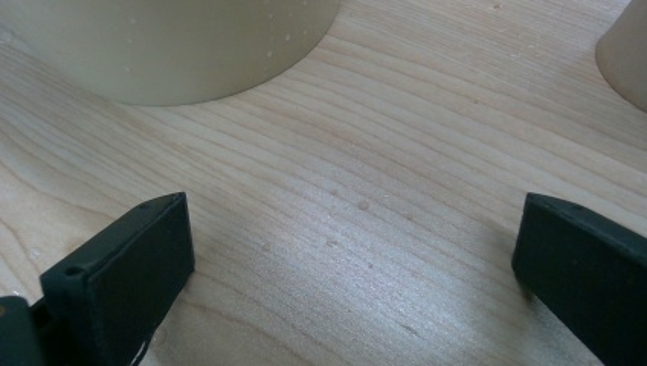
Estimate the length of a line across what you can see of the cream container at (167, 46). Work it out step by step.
True size ≈ 11.9 cm
Opposite edges: (26, 53), (309, 53)
Apparent size = 309 − 26 = 283 px
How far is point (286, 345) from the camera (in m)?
0.09
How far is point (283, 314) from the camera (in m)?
0.09
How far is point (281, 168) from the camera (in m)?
0.11
